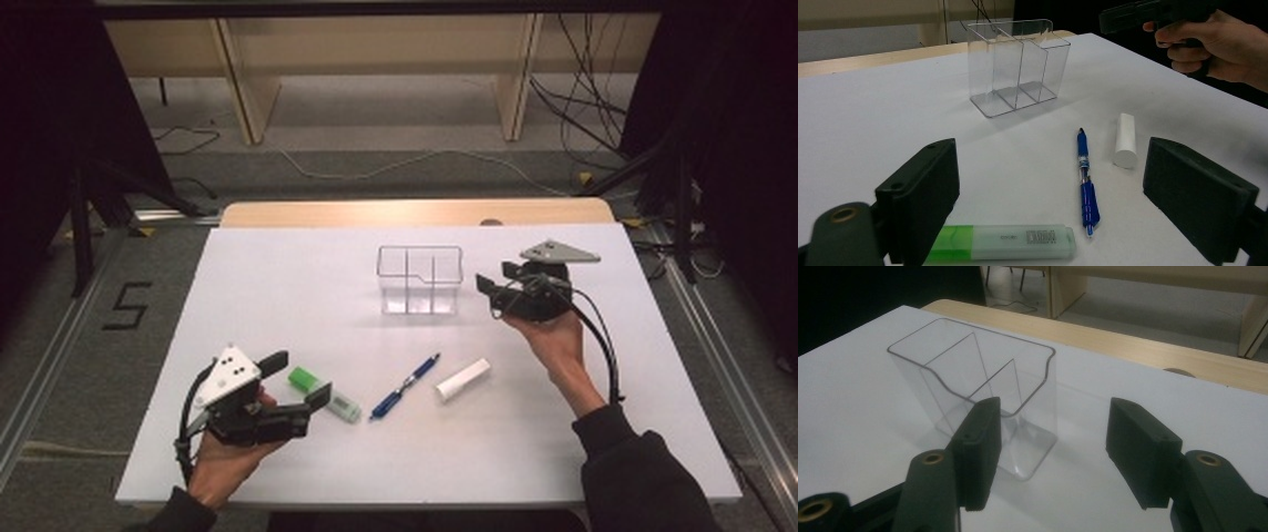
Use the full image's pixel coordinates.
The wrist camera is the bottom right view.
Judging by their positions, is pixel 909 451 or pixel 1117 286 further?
pixel 1117 286

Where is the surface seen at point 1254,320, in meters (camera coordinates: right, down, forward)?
(1.226, -0.443, 1.320)

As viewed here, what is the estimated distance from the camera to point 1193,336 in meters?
1.529

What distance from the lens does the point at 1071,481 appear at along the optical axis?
207 mm

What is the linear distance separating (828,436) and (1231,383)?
1.590ft

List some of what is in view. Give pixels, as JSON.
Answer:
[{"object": "clear organizer", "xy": [981, 383]}]

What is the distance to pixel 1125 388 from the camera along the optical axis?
28.1cm

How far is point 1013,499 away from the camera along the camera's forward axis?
0.201 metres

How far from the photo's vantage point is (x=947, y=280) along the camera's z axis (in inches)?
41.85

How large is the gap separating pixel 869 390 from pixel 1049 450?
0.848ft

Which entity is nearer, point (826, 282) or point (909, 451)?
point (909, 451)

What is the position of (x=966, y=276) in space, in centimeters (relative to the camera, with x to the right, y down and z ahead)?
(-31.5, -59.8, 115.8)

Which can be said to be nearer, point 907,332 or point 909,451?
point 909,451

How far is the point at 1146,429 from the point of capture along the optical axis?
74 mm

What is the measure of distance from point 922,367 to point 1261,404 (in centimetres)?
32.6

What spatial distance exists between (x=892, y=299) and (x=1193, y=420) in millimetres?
1007

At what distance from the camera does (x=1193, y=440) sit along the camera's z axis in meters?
0.225

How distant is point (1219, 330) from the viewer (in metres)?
1.560
